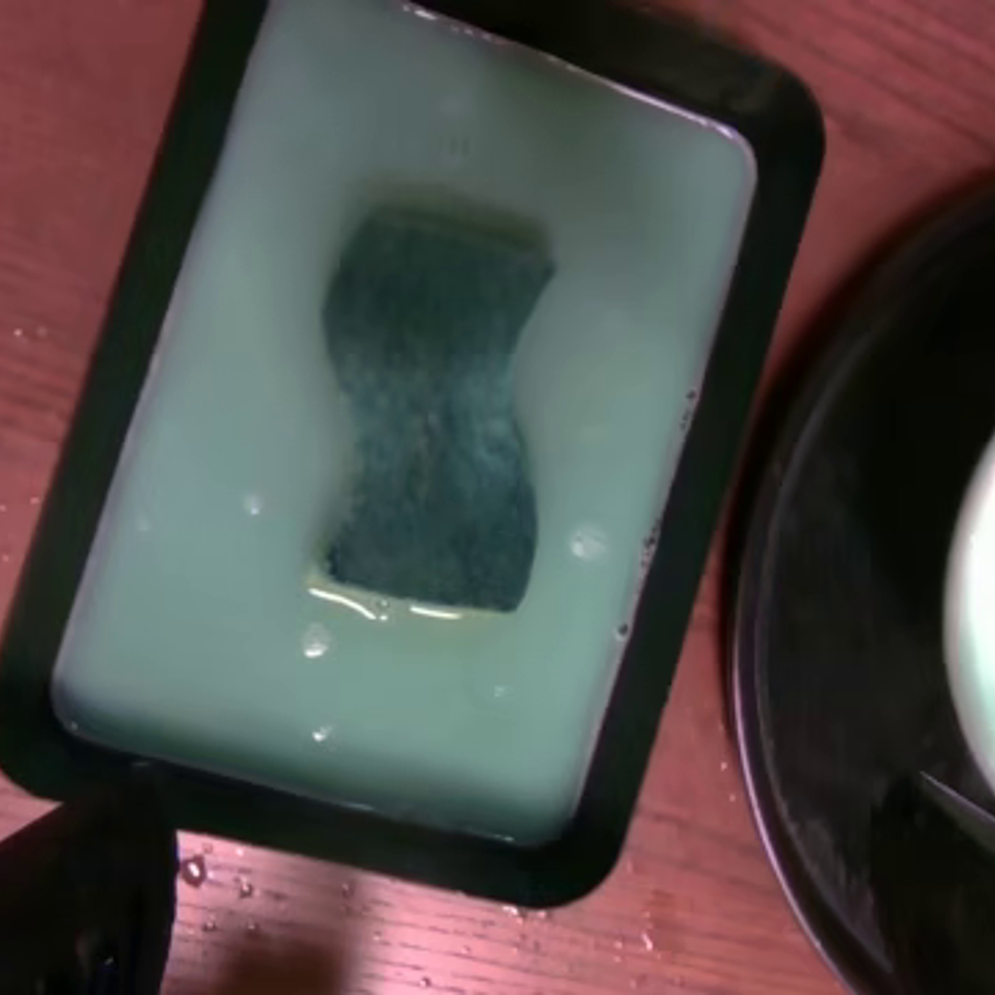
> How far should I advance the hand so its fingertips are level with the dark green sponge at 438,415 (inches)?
7.7 inches
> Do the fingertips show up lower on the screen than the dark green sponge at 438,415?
yes
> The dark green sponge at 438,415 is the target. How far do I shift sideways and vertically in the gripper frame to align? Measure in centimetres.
2.7 centimetres to the left / 2.9 centimetres down
